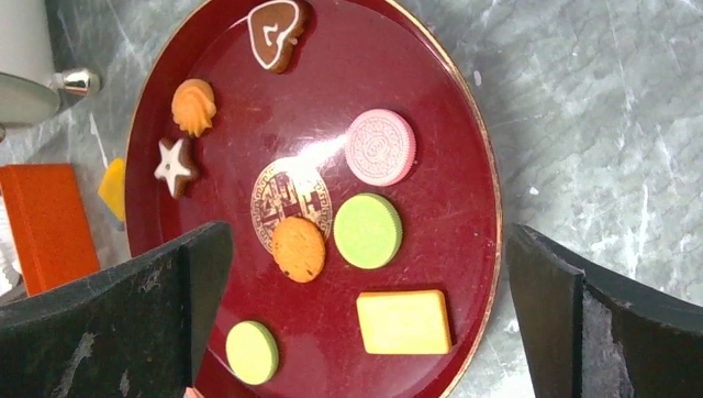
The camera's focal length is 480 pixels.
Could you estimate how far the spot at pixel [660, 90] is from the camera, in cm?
20.5cm.

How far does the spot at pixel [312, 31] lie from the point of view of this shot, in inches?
12.0in.

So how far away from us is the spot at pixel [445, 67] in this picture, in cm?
25.2cm.

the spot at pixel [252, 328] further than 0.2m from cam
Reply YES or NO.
YES.

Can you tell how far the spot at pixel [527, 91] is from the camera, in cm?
23.8cm.

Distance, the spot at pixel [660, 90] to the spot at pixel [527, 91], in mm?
60mm.

